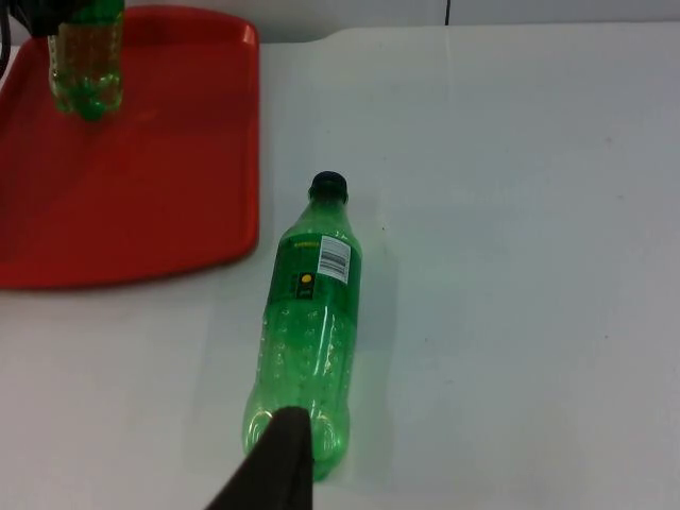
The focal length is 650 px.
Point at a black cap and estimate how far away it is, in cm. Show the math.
Pixel: (328, 187)
Opposite edges: (312, 183), (347, 188)
Span in pixels = √((347 − 312)² + (188 − 183)²) = 35 px
Real span ≈ 2.8 cm
Distance from the camera = focal length × real span / span in pixels = 650 × 2.8 / 35 = 52.0 cm
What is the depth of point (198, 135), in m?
0.611
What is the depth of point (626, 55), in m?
0.671
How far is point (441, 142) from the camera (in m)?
0.596
